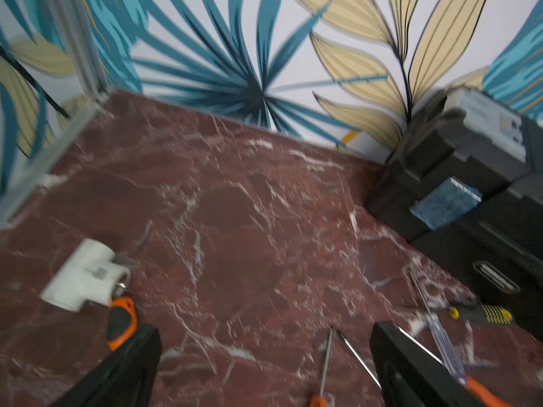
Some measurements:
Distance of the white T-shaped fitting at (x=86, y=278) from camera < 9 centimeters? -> no
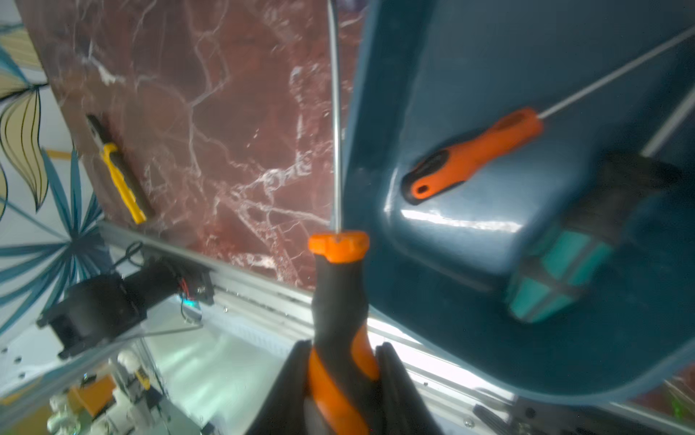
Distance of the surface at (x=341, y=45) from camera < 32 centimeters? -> yes
